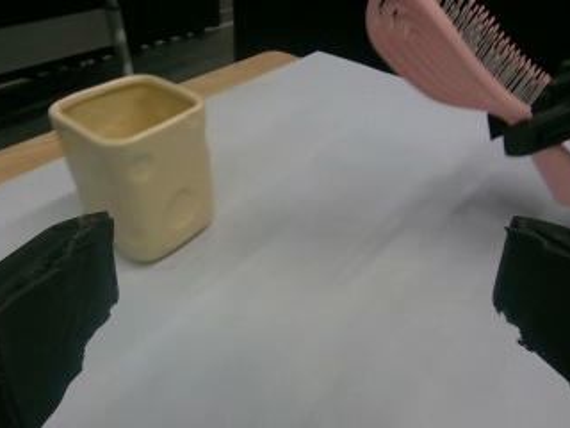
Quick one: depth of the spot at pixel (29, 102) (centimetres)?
173.0 cm
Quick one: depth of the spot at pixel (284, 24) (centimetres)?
141.7 cm
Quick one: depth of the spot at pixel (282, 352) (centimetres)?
24.8 cm
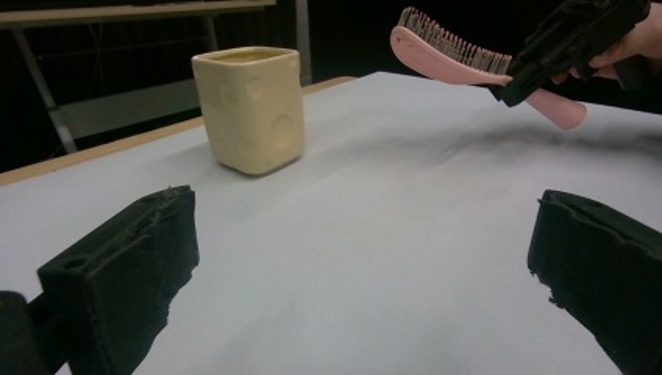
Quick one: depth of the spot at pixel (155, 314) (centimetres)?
7.2 cm
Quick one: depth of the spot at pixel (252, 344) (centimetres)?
18.1 cm
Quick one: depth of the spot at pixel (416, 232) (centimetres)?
26.0 cm
